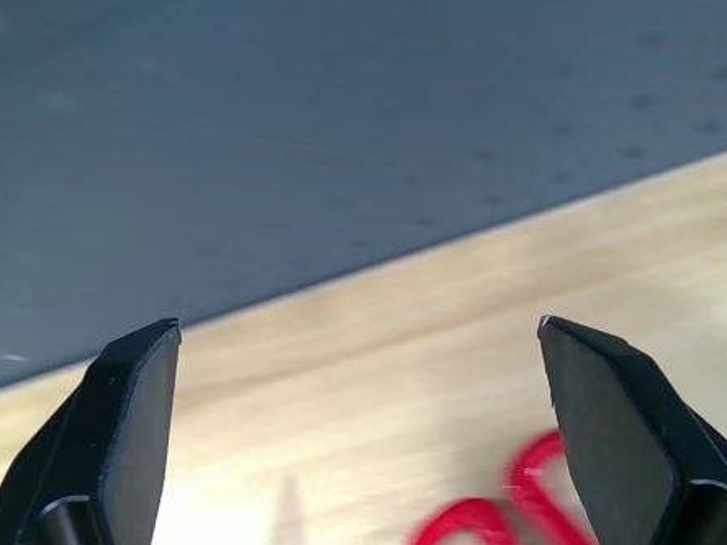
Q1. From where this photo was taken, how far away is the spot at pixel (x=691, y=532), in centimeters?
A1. 8.4 cm

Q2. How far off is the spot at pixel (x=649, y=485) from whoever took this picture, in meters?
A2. 0.089 m

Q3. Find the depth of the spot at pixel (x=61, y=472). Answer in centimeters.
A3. 8.0 cm

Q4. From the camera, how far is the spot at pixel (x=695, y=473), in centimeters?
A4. 8.2 cm

